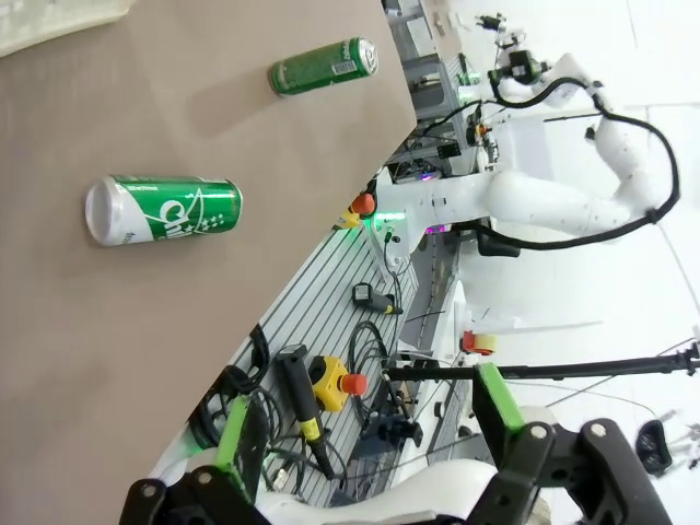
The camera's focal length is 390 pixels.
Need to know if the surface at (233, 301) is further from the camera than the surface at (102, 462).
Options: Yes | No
Yes

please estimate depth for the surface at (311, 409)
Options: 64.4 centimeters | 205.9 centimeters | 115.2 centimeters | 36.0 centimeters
64.4 centimeters

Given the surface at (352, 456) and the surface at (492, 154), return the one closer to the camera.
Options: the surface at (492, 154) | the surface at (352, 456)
the surface at (352, 456)

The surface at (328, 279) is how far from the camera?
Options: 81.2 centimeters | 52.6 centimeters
81.2 centimeters

